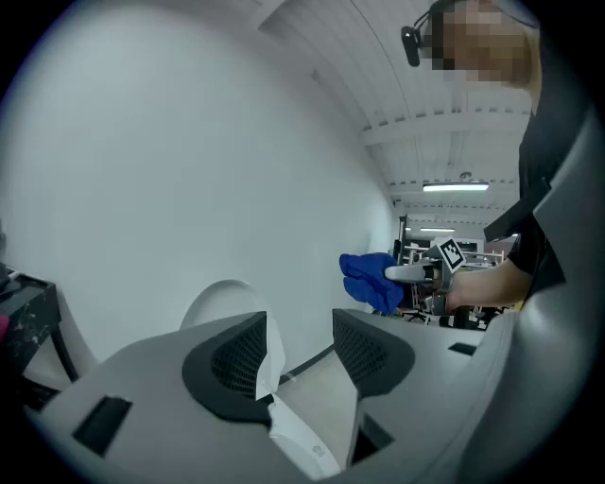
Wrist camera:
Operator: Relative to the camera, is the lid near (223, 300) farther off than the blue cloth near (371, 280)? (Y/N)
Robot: Y
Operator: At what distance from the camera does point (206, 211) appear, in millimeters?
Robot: about 460 mm
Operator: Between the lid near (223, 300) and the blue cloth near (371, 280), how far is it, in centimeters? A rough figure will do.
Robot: about 46 cm
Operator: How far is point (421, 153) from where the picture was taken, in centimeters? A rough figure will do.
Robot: about 160 cm
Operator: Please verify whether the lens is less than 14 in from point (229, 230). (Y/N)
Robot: N
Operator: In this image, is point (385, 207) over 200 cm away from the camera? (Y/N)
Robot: Y
